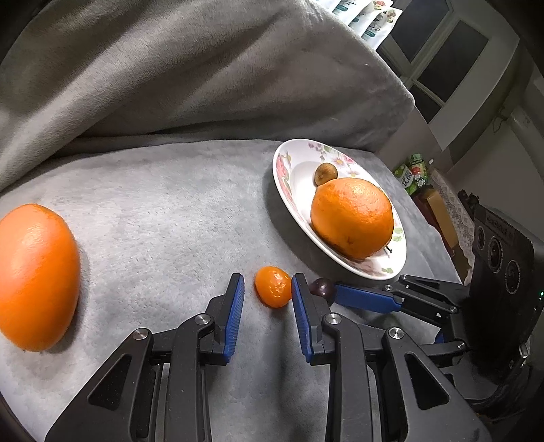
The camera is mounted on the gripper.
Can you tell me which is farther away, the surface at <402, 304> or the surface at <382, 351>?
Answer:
The surface at <402, 304>, by depth.
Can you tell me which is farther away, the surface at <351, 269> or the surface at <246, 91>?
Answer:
The surface at <246, 91>, by depth.
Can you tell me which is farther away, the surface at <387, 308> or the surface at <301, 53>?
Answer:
The surface at <301, 53>, by depth.
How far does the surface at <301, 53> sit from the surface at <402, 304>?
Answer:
About 25.0 centimetres.
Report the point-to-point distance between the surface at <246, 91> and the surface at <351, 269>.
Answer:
18.4 centimetres or so.
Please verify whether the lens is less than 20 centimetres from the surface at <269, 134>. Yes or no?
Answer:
no
